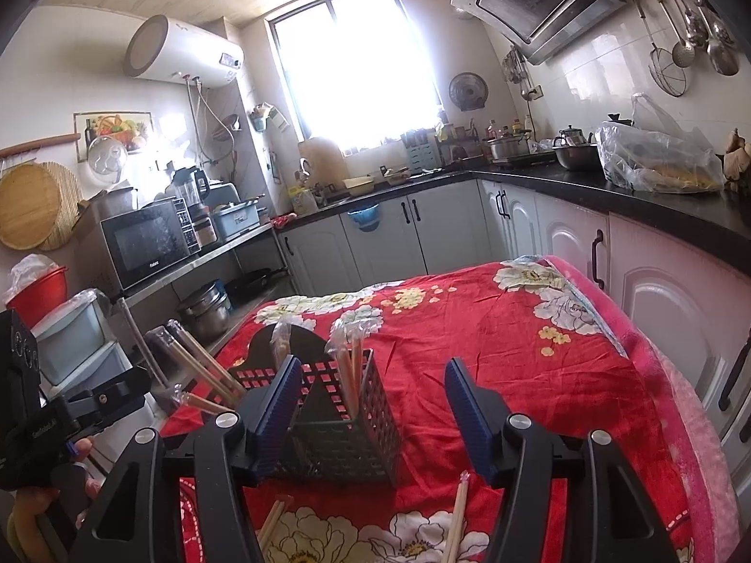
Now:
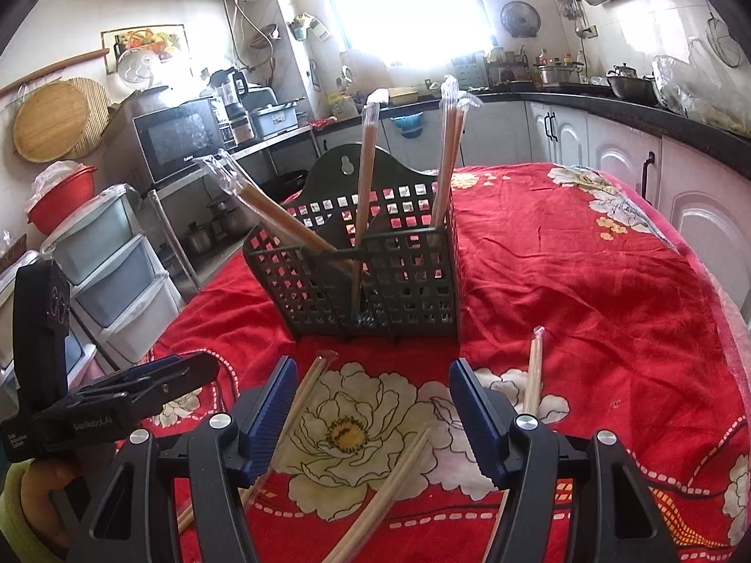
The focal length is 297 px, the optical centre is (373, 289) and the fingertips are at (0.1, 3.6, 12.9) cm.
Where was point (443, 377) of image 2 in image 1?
[380, 521]
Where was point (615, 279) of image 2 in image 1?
[548, 409]
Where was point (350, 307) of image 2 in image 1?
[299, 462]
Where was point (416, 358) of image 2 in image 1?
[358, 503]
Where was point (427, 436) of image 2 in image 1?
out of view
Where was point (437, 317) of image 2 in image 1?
[372, 471]
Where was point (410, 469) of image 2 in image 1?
out of view
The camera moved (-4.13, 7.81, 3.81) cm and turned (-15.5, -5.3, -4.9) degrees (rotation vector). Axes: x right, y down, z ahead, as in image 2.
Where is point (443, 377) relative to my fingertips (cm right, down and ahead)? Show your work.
Same point in image 1: (380, 521)
Lens distortion: too large to triangulate
Depth ≈ 21.3 cm
Right of the camera ≈ 5.3 cm
Down from the camera ≈ 6.6 cm
Offset = (right, down, depth) − fingertips = (5.3, 6.6, 21.3) − (0.1, 3.6, 12.9) = (5.2, 3.0, 8.4) cm
Between the fingers? no
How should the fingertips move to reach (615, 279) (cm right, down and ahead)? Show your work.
Same point in image 1: (548, 409)
Lens distortion: too large to triangulate
Depth ≈ 21.2 cm
Right of the camera ≈ 23.1 cm
Down from the camera ≈ -1.0 cm
Offset = (right, down, depth) − fingertips = (23.1, -1.0, 21.2) − (0.1, 3.6, 12.9) = (23.0, -4.6, 8.3) cm
Between the fingers? no
